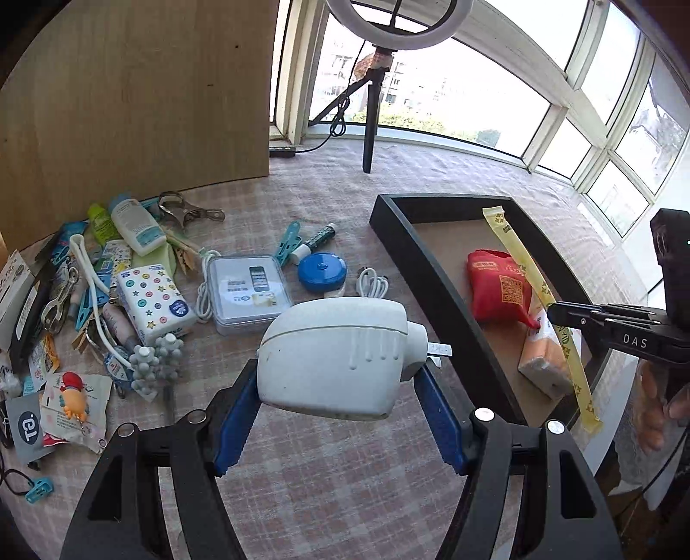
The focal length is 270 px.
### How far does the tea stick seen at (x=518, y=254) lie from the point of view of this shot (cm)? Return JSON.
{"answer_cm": 19.5}

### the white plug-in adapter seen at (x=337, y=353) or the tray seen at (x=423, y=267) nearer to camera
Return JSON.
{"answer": "white plug-in adapter"}

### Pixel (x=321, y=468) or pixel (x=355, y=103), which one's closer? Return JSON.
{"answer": "pixel (x=321, y=468)"}

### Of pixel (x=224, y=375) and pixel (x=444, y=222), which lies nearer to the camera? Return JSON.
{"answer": "pixel (x=224, y=375)"}

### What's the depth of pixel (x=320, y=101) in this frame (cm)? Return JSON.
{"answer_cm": 43.4}

